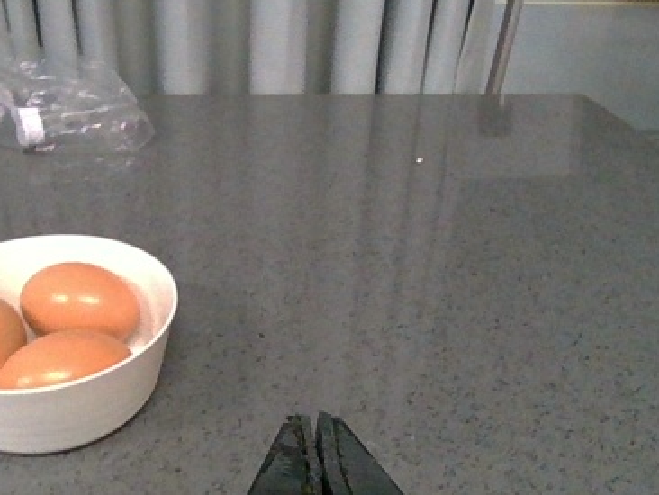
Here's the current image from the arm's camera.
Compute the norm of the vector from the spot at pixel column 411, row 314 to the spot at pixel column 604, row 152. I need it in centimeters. About 31.9 cm
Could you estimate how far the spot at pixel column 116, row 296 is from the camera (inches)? About 12.9 in
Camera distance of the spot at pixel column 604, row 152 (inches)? About 25.0 in
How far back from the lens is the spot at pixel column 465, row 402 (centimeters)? About 34.1 cm
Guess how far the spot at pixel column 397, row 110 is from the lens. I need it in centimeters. About 70.6 cm
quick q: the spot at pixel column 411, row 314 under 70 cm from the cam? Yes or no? Yes
